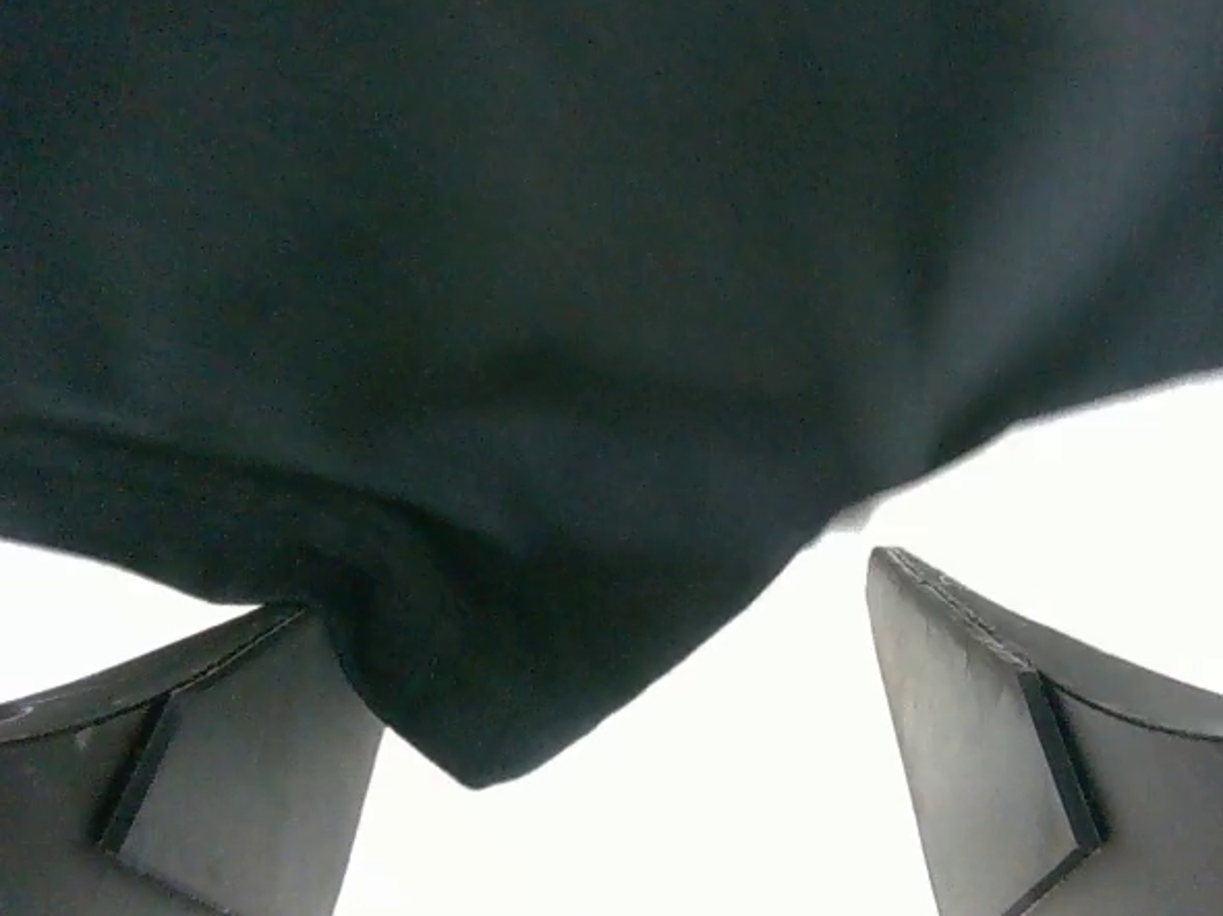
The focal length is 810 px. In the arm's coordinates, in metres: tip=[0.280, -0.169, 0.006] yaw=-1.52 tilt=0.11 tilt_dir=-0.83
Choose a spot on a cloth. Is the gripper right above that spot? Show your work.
Cloth: at (471, 309)
Where the gripper would land: (635, 538)
Offset right in the picture: about -0.024 m
Offset up in the picture: about 0.045 m
Picture right, in the arm's axes = (cos(yaw), sin(yaw)) = (cos(-1.52), sin(-1.52)) = (0.051, -0.999)
Picture up, in the arm's axes = (-sin(yaw), cos(yaw)) = (0.999, 0.051)
Move = offset right * picture right + offset up * picture up = -0.024 * (0.051, -0.999) + 0.045 * (0.999, 0.051) = (0.044, 0.026) m
Target = tip + move = (0.280, -0.169) + (0.044, 0.026) = (0.324, -0.143) m
Length of the move = sqrt(0.044^2 + 0.026^2) = 0.051 m
Lined up (within 0.02 m)? 0.051 >= 0.02, so no
